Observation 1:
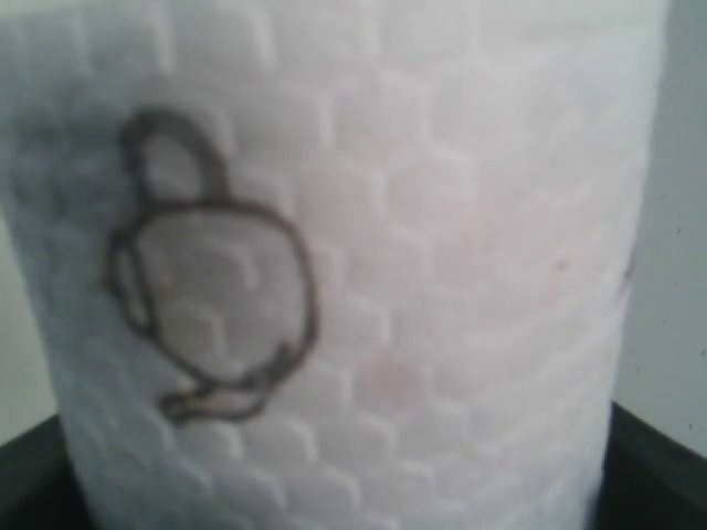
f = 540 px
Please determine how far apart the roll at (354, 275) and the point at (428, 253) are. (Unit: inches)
0.3 inches
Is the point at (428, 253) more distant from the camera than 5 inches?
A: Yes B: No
B
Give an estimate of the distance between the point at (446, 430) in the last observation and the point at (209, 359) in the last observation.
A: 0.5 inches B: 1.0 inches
B
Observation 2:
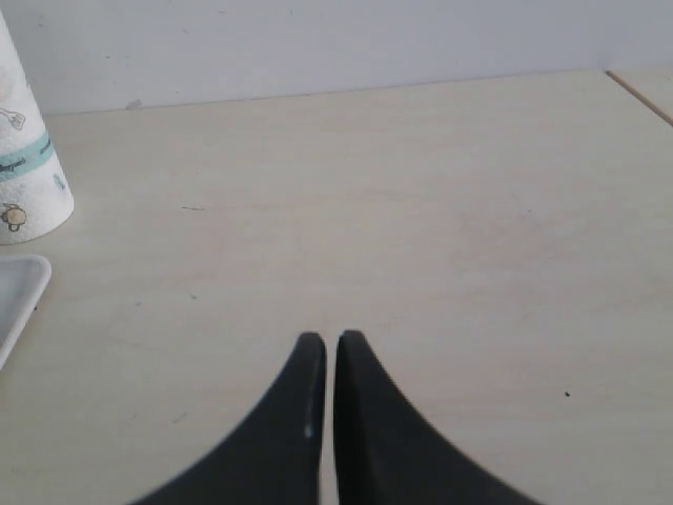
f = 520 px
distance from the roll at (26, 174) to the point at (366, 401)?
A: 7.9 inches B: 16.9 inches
B
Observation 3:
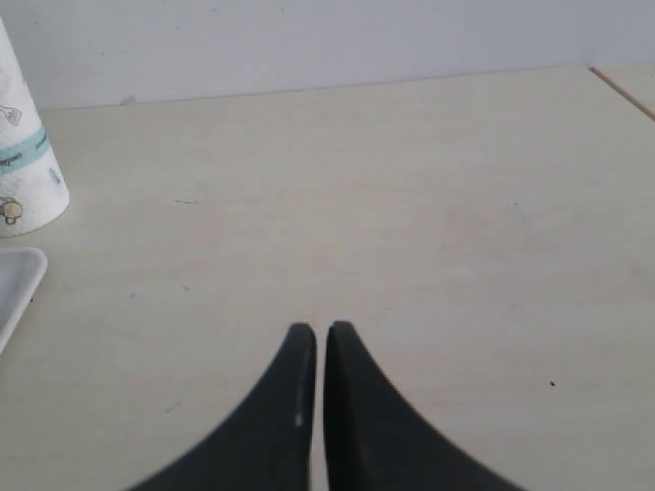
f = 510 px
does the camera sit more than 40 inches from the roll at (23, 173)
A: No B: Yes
A
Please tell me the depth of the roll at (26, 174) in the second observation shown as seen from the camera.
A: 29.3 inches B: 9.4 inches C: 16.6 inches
C
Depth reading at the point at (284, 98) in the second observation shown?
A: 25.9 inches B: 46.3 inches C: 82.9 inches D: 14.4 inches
A
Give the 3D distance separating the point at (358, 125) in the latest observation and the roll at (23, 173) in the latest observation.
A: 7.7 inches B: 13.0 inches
B
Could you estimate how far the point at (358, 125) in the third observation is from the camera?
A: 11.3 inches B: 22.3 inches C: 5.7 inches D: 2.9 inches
B
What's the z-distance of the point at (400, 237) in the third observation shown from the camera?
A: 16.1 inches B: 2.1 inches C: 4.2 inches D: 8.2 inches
A
